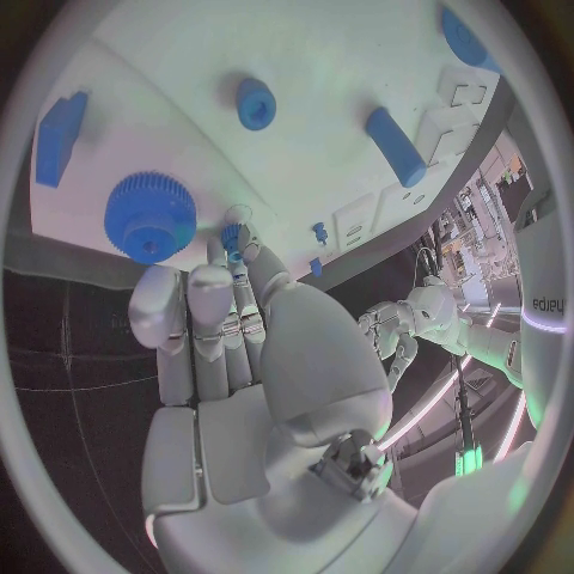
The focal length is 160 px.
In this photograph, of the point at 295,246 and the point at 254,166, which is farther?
the point at 295,246

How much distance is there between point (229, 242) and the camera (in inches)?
4.80

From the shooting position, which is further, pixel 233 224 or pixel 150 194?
pixel 233 224

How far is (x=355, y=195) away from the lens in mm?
151

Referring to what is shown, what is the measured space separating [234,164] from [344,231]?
0.17 meters

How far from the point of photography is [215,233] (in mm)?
130

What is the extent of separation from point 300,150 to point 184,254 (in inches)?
4.82

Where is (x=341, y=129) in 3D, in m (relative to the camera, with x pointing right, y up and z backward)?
(0.033, 0.069, -0.069)

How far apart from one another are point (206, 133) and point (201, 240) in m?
0.09

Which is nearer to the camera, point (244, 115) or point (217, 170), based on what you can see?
point (244, 115)

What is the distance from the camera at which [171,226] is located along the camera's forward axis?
79 mm

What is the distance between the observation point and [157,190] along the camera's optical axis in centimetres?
6.3

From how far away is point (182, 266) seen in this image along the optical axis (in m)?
0.15

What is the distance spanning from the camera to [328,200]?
0.466ft

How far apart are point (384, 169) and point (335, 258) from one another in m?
0.22

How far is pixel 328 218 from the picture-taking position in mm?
175

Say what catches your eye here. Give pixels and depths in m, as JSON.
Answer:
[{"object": "blue toothed gear", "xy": [148, 215], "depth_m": 0.067}, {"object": "small blue peg", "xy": [233, 237], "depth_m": 0.121}]

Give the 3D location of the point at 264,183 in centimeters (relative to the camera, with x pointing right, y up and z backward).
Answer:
(-1.0, 5.1, -9.1)
